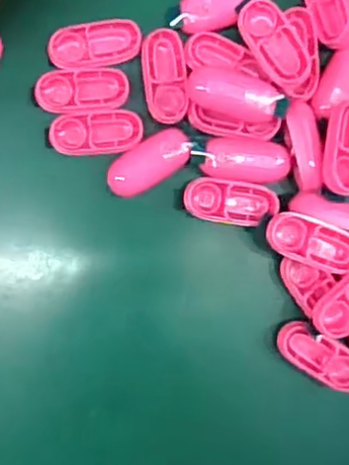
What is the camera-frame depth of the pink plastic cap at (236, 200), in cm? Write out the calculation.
Edge pixels: (182, 197), (279, 211)
Actual span across the view ≈ 3.6 cm
Apparent span = √((279 - 182)² + (211 - 197)²) = 98 px
Focal length ≈ 650 px
Distance = focal length × actual span / apparent span = 650 × 3.6 / 98 = 23.9 cm
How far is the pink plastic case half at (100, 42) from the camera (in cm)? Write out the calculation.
Edge pixels: (47, 51), (142, 39)
Actual span across the view ≈ 3.6 cm
Apparent span = √((142 - 47)² + (51 - 39)²) = 96 px
Distance = focal length × actual span / apparent span = 650 × 3.6 / 96 = 24.4 cm
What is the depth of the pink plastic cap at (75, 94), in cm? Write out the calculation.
Edge pixels: (32, 93), (130, 90)
Actual span across the view ≈ 3.6 cm
Apparent span = √((130 - 32)² + (93 - 90)²) = 98 px
Distance = focal length × actual span / apparent span = 650 × 3.6 / 98 = 23.9 cm
